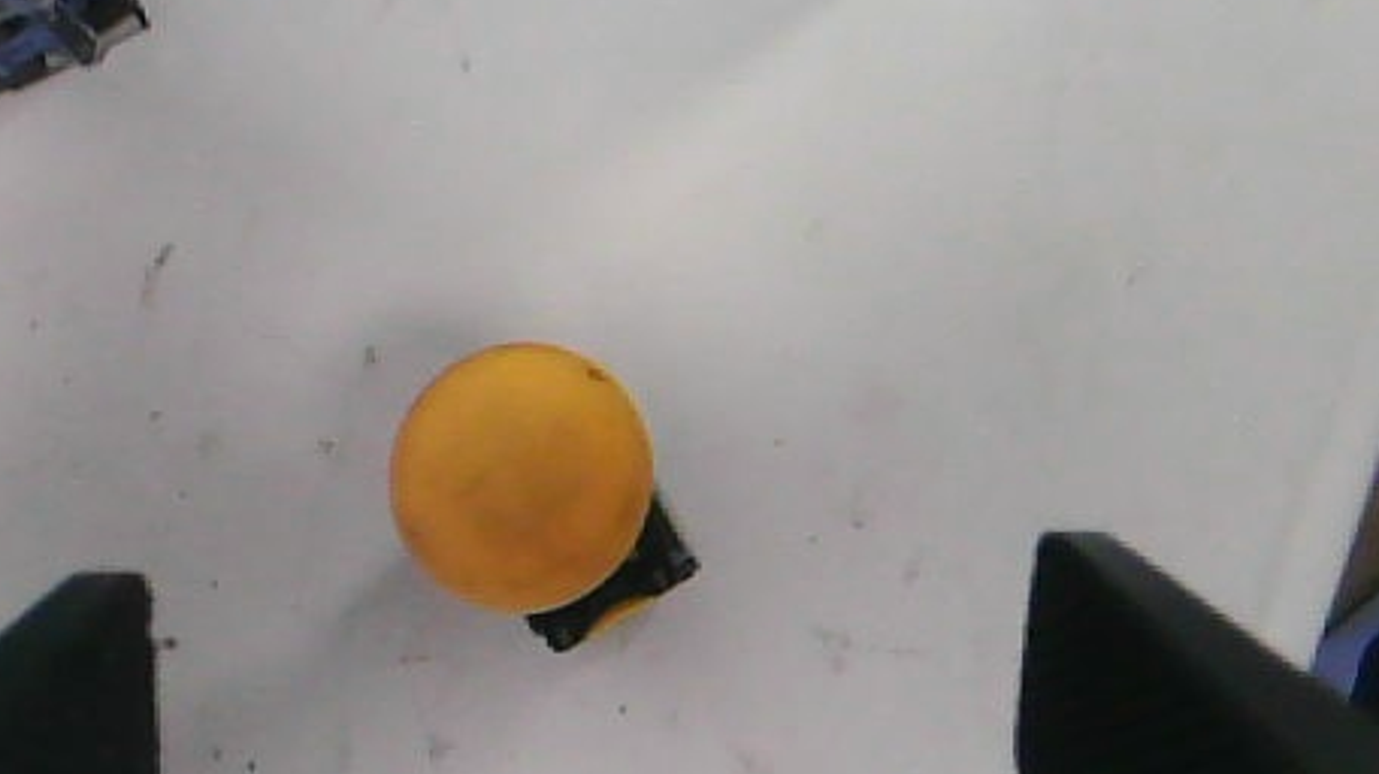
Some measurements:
- Could you tell me whether the yellow button located at (524,467) would fit into a gap 60 millimetres wide?
A) Yes
B) No
- A
